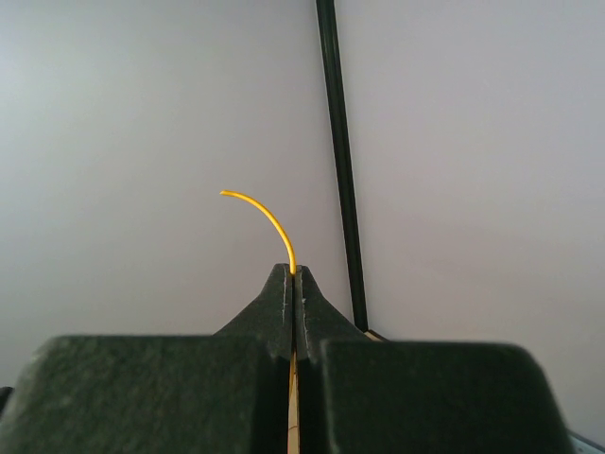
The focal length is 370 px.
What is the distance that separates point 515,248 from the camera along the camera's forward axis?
2.088ft

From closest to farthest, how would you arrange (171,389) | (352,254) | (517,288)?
(171,389) → (517,288) → (352,254)

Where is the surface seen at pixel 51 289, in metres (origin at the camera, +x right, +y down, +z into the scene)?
(-0.457, 0.109, 0.663)

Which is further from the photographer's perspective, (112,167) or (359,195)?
(359,195)

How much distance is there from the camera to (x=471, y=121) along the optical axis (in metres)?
0.624

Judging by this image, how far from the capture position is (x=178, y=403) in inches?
1.20

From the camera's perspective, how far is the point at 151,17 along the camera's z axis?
649mm

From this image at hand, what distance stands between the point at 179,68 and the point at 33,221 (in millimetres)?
373

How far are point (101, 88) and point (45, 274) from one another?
34.2cm

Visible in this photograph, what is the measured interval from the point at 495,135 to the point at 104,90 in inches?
26.17

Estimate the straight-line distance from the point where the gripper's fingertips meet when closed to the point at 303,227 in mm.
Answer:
781

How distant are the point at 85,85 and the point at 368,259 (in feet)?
2.415

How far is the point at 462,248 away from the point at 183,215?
56.3cm

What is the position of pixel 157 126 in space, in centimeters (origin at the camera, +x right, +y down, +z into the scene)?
(-27.7, -19.3, 69.4)

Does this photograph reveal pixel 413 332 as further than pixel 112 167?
Yes

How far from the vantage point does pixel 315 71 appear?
33.19 inches

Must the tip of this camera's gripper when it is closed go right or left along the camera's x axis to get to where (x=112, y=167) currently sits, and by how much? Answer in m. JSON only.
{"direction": "left", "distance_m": 0.342}

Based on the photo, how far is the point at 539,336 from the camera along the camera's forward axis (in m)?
0.658

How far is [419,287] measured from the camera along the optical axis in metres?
0.869

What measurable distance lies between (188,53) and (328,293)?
673 mm

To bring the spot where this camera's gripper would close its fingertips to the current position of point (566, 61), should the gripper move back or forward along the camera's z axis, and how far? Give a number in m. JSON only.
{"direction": "forward", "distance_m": 0.341}

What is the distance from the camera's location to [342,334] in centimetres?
8.0

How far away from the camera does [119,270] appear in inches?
28.24

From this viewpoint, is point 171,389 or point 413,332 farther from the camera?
point 413,332

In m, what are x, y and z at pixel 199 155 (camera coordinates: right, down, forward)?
(-0.211, -0.149, 0.748)

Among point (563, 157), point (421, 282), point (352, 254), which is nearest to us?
point (563, 157)

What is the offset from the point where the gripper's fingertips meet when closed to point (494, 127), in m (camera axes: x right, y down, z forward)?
(0.313, -0.183, 0.445)
